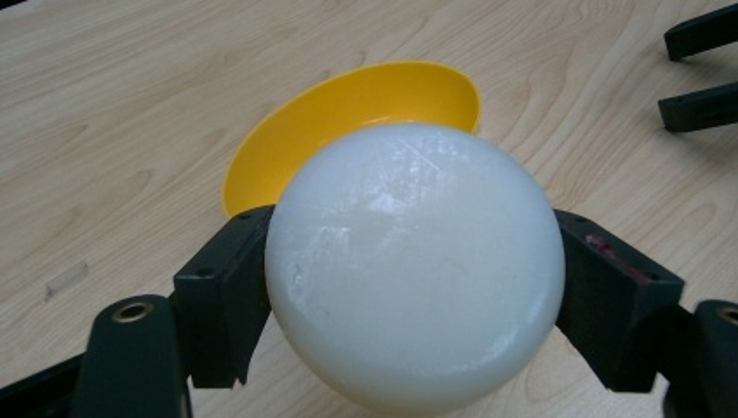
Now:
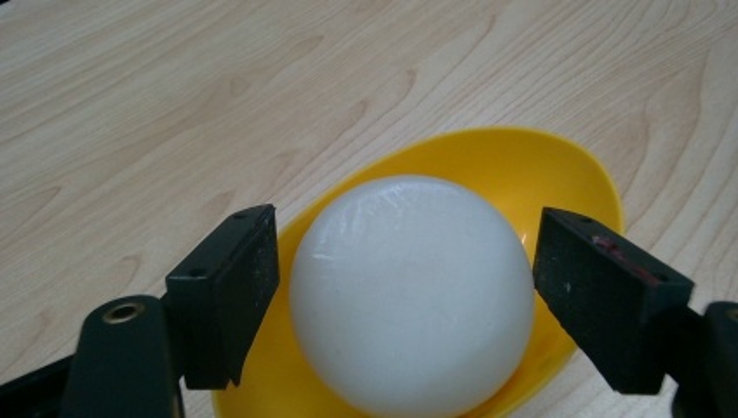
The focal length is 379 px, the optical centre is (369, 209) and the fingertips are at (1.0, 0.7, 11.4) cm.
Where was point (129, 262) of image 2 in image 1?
[143, 174]
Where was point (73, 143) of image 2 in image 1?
[97, 96]
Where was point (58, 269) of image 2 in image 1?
[86, 179]
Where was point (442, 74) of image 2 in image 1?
[387, 54]
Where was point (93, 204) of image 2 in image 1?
[114, 137]
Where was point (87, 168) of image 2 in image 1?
[109, 112]
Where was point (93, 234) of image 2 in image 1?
[114, 156]
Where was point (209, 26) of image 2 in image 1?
[208, 19]
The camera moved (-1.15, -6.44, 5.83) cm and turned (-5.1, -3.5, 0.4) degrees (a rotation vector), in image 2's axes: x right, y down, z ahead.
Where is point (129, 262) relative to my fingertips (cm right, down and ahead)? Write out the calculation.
Same point in image 1: (143, 174)
Lens distortion: small
Without the rotation = (143, 174) rotated by (5.1, 3.5, -0.4) degrees = (171, 143)
Disparity in y = 143 - 262 = -119 px
Pixels from centre = 143 - 209 = -66 px
Depth = (focal length · move down - pixels from centre · move ahead) / disparity = (379 · (-6.44) - (-66) · 5.83) / (-119) = (-2440.76 - (-384.78)) / (-119) = -2055.98 / (-119) = 17.3 cm
Right of the camera = (x - centre x) · depth / focal length = (129 - 369) · 17.3 / 379 = -11.0 cm
Down from the camera = (y - centre y) · depth / focal length = (262 - 209) · 17.3 / 379 = 2.4 cm
Offset = (right, down, depth) - fingertips = (-11.0, 2.4, 17.3) - (1.0, 0.7, 11.4) = (-12.0, 1.7, 5.9) cm
Would closing now pinch that exact spot? no
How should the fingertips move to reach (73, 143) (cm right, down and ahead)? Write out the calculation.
Same point in image 1: (97, 96)
Lens distortion: small
Without the rotation = (97, 96) rotated by (5.1, 3.5, -0.4) degrees = (122, 66)
Disparity in y = 66 - 143 = -77 px
Pixels from centre = 66 - 209 = -143 px
Depth = (focal length · move down - pixels from centre · move ahead) / disparity = (379 · (-6.44) - (-143) · 5.83) / (-77) = (-2440.76 - (-833.69)) / (-77) = -1607.07 / (-77) = 20.9 cm
Right of the camera ≈ -16.5 cm
Down from the camera ≈ -3.7 cm
Offset = (right, down, depth) - fingertips = (-16.5, -3.7, 20.9) - (1.0, 0.7, 11.4) = (-17.5, -4.4, 9.5) cm
Would closing now pinch that exact spot? no
